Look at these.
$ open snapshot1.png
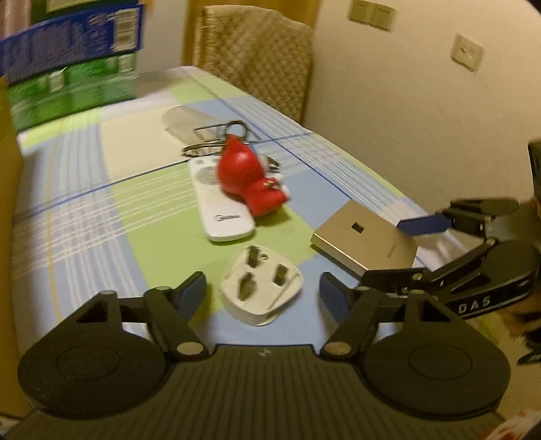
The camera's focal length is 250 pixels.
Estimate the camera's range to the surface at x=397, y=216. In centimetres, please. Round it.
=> 27 cm
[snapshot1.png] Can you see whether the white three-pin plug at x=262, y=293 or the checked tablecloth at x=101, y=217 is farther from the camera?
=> The checked tablecloth
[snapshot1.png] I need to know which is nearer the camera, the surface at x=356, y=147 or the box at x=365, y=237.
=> The box at x=365, y=237
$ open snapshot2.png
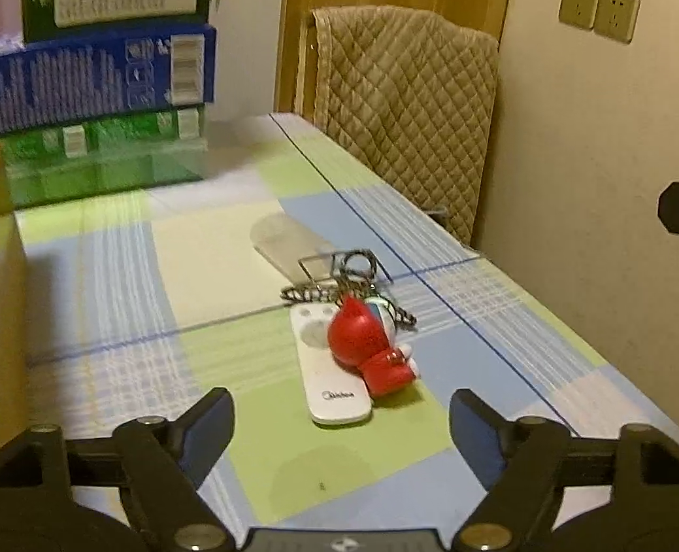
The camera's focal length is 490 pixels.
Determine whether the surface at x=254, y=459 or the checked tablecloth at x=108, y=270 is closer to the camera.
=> The surface at x=254, y=459
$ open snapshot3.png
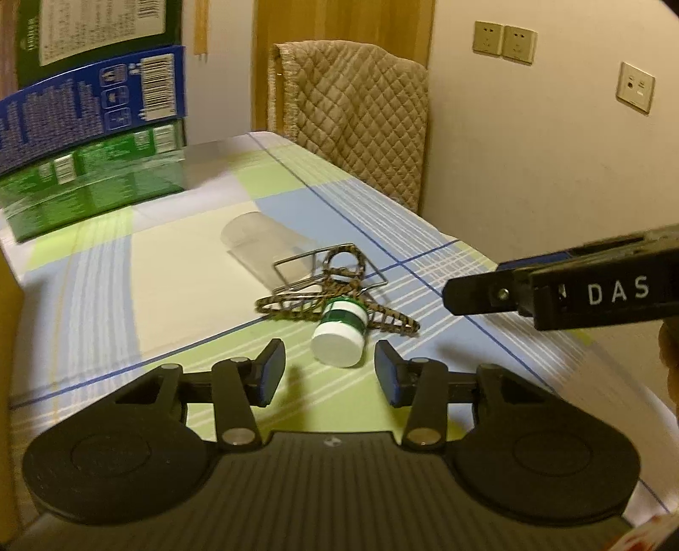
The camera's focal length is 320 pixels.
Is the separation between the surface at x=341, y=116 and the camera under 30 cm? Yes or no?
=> No
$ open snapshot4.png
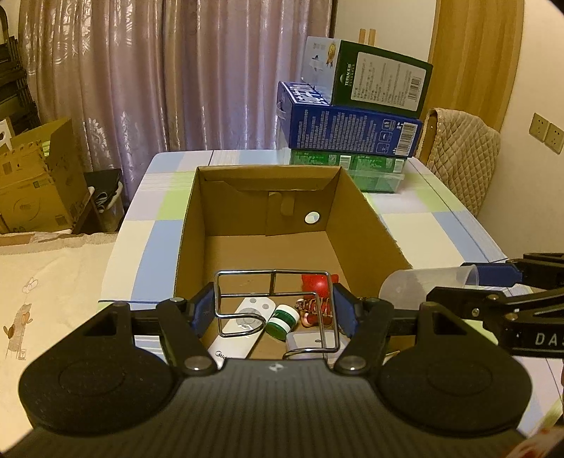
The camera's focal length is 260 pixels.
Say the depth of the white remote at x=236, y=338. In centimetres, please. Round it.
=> 28 cm
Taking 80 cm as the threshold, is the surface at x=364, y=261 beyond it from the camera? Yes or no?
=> No
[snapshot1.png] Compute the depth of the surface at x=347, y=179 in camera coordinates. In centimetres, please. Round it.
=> 31 cm
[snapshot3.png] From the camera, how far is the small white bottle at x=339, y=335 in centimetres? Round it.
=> 17 cm
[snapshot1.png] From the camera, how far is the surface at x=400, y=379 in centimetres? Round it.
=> 4 cm
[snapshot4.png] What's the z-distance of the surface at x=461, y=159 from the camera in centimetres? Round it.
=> 73 cm
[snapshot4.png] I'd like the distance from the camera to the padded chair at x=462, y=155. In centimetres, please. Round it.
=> 72 cm
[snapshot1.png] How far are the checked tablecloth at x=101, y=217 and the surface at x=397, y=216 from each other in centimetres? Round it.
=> 31 cm
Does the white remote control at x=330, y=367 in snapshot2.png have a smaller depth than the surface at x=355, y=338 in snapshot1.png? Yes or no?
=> No
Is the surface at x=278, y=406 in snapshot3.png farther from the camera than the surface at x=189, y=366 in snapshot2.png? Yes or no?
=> No
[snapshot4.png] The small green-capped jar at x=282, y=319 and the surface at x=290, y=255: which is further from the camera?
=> The surface at x=290, y=255
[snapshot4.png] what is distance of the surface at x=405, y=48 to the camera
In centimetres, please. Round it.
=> 65 cm
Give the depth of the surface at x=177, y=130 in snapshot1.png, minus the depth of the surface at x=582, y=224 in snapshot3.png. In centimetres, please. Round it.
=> -24 cm
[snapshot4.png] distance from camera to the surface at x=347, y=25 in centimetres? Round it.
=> 96 cm
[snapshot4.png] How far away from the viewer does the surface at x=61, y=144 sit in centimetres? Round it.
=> 72 cm
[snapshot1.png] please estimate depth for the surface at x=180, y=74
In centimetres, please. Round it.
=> 54 cm
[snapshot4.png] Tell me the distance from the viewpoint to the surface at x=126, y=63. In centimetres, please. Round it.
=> 105 cm
